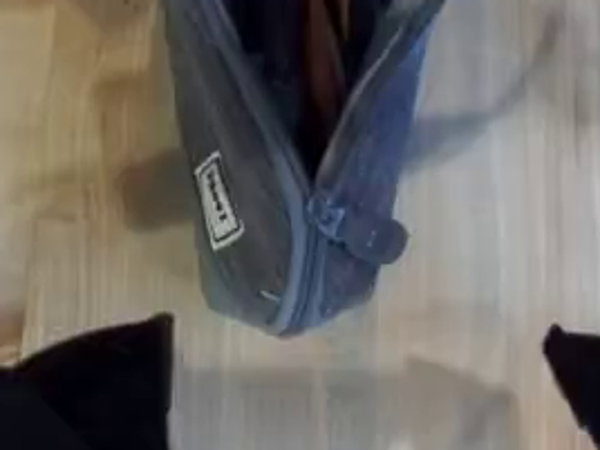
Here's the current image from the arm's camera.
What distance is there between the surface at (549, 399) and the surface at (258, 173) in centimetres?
16.9 centimetres.
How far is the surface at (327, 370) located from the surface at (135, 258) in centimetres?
10.1 centimetres.
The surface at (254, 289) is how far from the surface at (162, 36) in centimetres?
14.6 centimetres.
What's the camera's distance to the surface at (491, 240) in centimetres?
38.8 centimetres.
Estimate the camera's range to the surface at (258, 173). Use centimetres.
31.0 centimetres.
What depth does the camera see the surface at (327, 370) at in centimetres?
36.7 centimetres.
